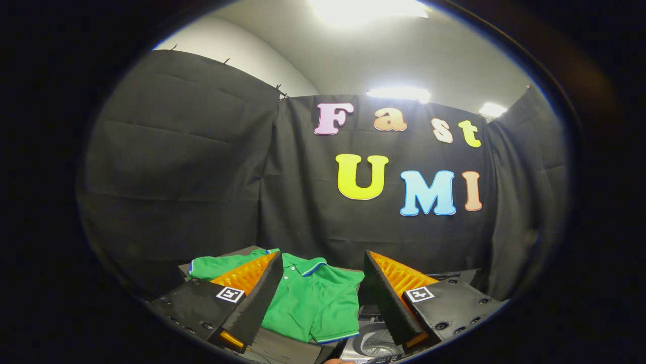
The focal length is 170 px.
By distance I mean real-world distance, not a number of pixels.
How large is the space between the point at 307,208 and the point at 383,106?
1.00 metres

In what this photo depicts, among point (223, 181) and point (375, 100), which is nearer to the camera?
point (223, 181)

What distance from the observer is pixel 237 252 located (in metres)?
0.42

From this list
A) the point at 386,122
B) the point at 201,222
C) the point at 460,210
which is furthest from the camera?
the point at 386,122

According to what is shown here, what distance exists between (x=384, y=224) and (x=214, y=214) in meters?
0.97

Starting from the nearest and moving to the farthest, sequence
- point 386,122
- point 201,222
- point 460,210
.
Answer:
point 201,222 → point 460,210 → point 386,122

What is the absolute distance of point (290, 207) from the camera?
98.8 cm

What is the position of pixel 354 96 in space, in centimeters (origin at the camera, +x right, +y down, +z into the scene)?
(21.1, -85.2, 112.1)

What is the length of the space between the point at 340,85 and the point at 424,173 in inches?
78.77

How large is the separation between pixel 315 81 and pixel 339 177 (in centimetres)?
191.7

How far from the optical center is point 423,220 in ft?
2.77

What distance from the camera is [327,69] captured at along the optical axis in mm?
1627

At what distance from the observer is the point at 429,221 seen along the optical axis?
0.83 m

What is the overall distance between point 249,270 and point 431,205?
3.293 ft

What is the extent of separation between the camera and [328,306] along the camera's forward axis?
0.23 meters

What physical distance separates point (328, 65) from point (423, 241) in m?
2.37

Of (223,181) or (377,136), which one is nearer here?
(223,181)

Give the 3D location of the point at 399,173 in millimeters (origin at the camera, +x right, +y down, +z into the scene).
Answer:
(437, -107, 939)

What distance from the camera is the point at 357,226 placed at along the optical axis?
3.059 ft

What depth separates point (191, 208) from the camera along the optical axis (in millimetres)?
624

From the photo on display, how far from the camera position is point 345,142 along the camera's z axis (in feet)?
3.47

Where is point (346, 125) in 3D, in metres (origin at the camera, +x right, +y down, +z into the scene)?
(0.131, -0.513, 1.077)
